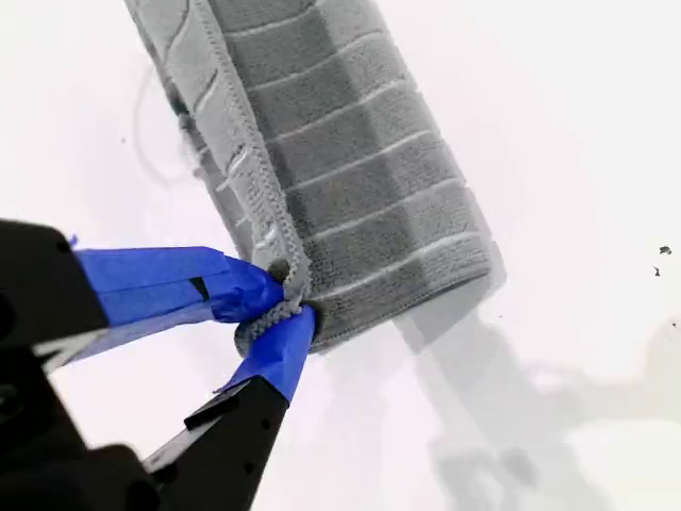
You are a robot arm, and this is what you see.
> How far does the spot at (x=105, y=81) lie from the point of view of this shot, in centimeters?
It's about 34.4cm away.
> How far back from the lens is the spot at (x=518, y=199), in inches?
8.0in.
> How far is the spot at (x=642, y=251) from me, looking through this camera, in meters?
About 0.185m from the camera.
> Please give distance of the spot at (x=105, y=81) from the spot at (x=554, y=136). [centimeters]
I'd say 30.5cm.
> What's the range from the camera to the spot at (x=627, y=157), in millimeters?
181mm.
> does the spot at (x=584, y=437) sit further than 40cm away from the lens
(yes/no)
No.
